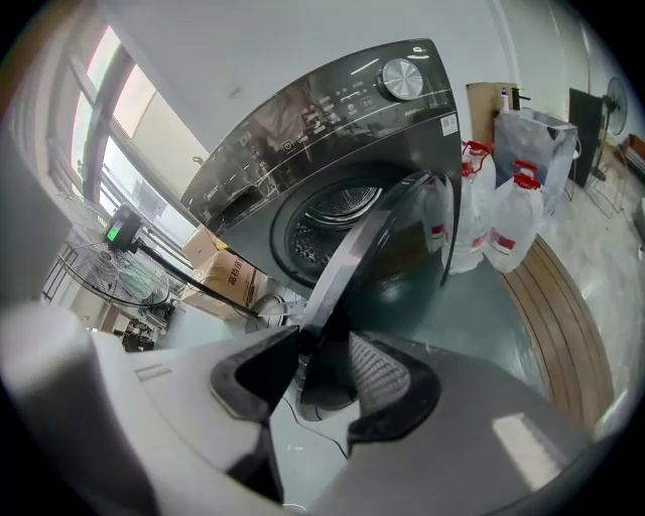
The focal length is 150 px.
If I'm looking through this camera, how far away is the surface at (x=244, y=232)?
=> Roughly 34 centimetres from the viewpoint.
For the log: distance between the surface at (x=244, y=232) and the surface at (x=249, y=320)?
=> Straight line: 104 centimetres.
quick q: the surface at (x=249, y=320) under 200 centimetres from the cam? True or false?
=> True
